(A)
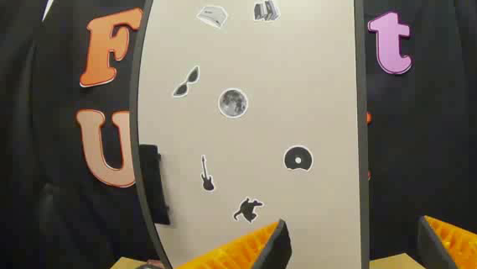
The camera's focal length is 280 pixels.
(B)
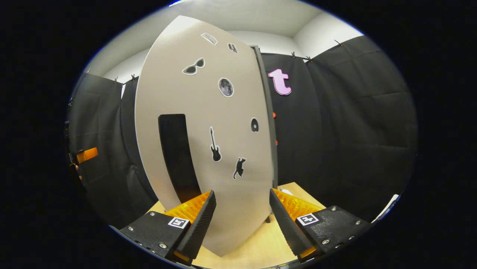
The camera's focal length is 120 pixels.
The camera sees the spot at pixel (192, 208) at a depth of 9.5 cm.
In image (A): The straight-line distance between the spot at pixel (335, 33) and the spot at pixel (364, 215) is 36.4 cm.
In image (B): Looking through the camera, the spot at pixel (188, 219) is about 7.6 cm away.
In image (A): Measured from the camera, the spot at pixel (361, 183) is 40.7 cm away.
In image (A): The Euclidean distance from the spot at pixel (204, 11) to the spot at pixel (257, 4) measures 9.4 cm.
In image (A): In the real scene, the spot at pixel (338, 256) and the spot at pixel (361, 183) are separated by 16.8 cm, point to point.
